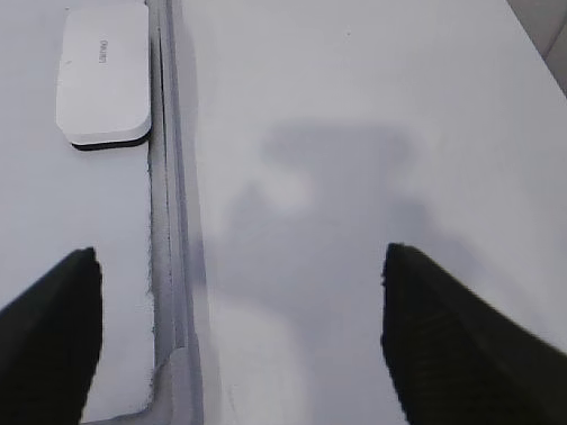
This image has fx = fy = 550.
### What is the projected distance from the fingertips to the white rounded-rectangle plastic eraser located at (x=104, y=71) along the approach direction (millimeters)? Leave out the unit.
274

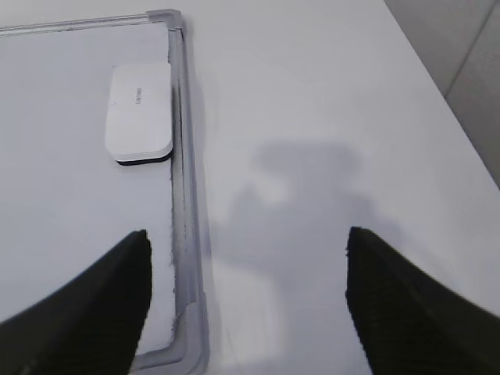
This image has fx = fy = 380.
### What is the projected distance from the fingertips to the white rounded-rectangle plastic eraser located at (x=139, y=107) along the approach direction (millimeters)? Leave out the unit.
274

